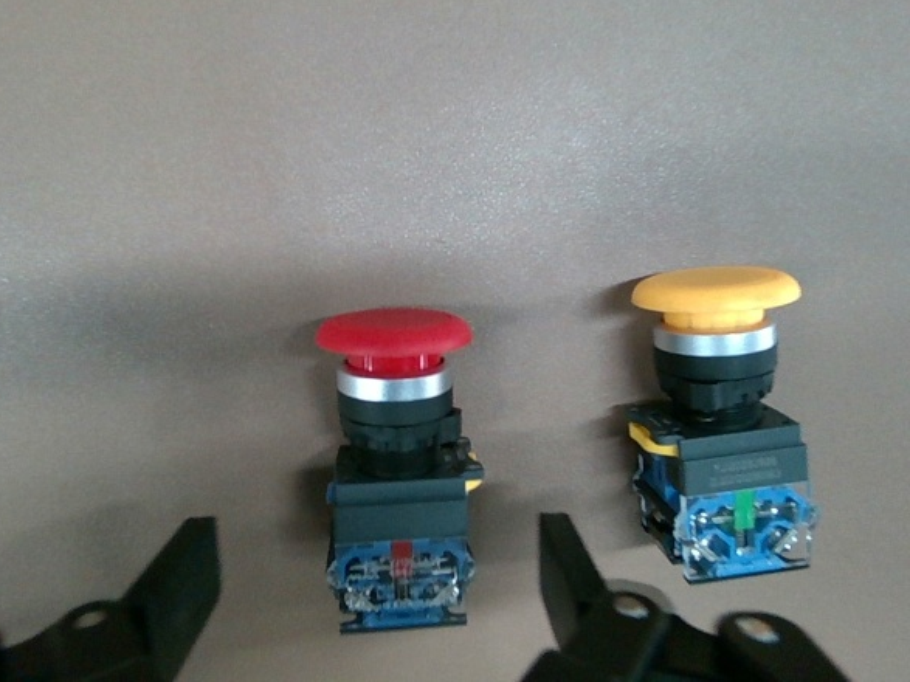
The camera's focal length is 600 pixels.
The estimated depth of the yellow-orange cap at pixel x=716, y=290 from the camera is 14.6 centimetres.
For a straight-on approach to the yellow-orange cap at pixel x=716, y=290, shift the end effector 8.4 centimetres to the right and 6.7 centimetres up.
